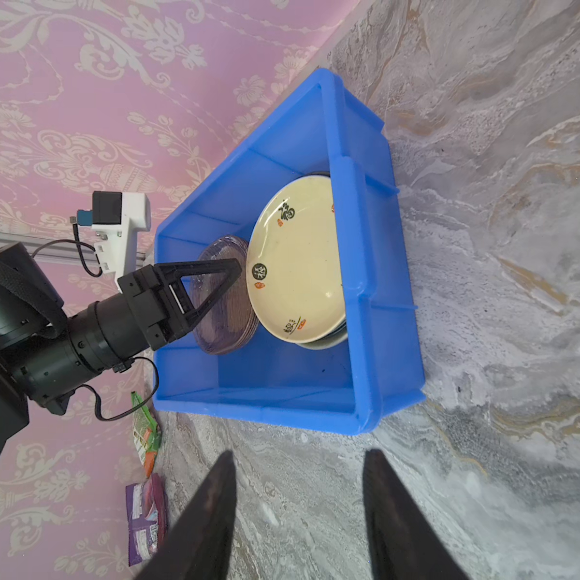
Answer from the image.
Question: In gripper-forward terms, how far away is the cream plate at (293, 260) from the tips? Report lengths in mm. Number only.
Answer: 257

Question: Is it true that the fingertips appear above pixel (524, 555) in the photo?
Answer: yes

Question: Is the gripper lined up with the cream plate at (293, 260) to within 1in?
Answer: no

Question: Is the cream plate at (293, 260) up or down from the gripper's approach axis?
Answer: down

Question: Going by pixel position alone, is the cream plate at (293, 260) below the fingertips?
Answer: no

